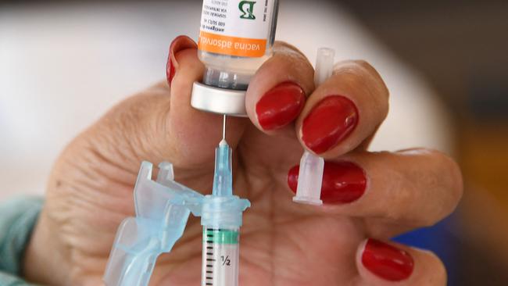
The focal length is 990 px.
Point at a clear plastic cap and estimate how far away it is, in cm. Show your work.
Pixel: (309, 159)
Edge pixels: (307, 202), (326, 48)
Size in the image = √((326 − 307)² + (202 − 48)²) = 155 px
True size ≈ 3.9 cm
Distance from the camera = focal length × true size / size in the image = 990 × 3.9 / 155 = 24.9 cm
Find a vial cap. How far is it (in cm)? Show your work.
Pixel: (219, 100)
Edge pixels: (192, 94), (245, 106)
Size in the image = √((245 − 192)² + (106 − 94)²) = 54 px
True size ≈ 1.3 cm
Distance from the camera = focal length × true size / size in the image = 990 × 1.3 / 54 = 23.8 cm
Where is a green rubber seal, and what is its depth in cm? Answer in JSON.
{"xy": [221, 236], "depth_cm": 24.5}
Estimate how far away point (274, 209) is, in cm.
29.8
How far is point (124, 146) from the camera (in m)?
0.292
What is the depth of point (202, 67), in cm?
25.2
